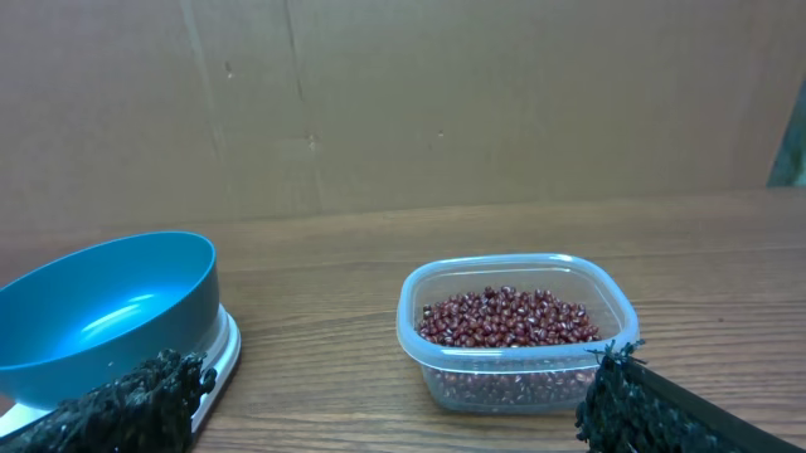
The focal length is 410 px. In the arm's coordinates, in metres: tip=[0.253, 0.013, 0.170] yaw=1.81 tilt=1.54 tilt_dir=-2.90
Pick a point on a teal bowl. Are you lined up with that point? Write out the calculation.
Teal bowl: at (119, 302)
Spot straight below the gripper: below the picture
Error right in the picture ≈ -0.275 m
Error up in the picture ≈ 0.232 m
Picture right, in the arm's axes = (cos(yaw), sin(yaw)) = (cos(1.81), sin(1.81)) = (-0.237, 0.972)
Picture up, in the arm's axes = (-sin(yaw), cos(yaw)) = (-0.972, -0.237)
Move = error right × picture right + error up × picture up = -0.275 × (-0.237, 0.972) + 0.232 × (-0.972, -0.237) = (-0.160, -0.322) m
Target = tip + move = (0.253, 0.013) + (-0.160, -0.322) = (0.093, -0.309) m
Distance to move = √((-0.160)² + (-0.322)²) = 0.360 m
Lined up (within 0.02 m)? 0.360 ≥ 0.02, so no
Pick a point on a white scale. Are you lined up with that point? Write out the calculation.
White scale: at (219, 341)
Spot straight below the gripper: below the picture
Error right in the picture ≈ -0.167 m
Error up in the picture ≈ 0.190 m
Picture right, in the arm's axes = (cos(yaw), sin(yaw)) = (cos(1.81), sin(1.81)) = (-0.237, 0.972)
Picture up, in the arm's axes = (-sin(yaw), cos(yaw)) = (-0.972, -0.237)
Move = error right × picture right + error up × picture up = -0.167 × (-0.237, 0.972) + 0.190 × (-0.972, -0.237) = (-0.145, -0.207) m
Target = tip + move = (0.253, 0.013) + (-0.145, -0.207) = (0.108, -0.194) m
Distance to move = √((-0.145)² + (-0.207)²) = 0.253 m
Lined up (within 0.02 m)? 0.253 ≥ 0.02, so no
